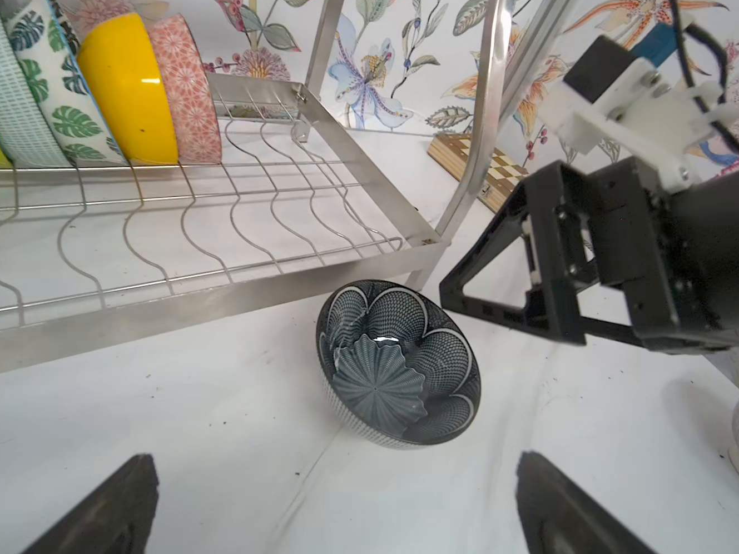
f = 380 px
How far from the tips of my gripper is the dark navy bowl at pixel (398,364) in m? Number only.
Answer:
0.203
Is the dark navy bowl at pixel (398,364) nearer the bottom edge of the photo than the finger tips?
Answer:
no
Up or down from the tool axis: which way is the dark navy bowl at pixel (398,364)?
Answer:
down
